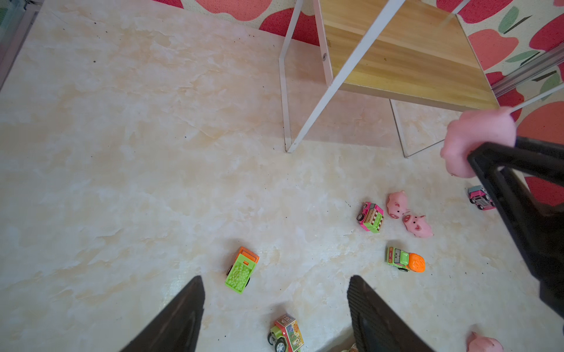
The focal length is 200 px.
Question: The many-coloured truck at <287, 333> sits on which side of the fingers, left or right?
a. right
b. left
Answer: a

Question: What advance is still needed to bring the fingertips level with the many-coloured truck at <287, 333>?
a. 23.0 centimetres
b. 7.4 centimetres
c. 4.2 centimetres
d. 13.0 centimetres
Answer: b

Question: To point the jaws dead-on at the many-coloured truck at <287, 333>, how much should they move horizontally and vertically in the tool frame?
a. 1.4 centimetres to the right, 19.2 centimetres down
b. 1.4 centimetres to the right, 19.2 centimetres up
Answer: a

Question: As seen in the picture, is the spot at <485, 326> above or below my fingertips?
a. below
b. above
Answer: a

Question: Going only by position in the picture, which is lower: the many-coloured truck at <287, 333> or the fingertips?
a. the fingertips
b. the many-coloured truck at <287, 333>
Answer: b

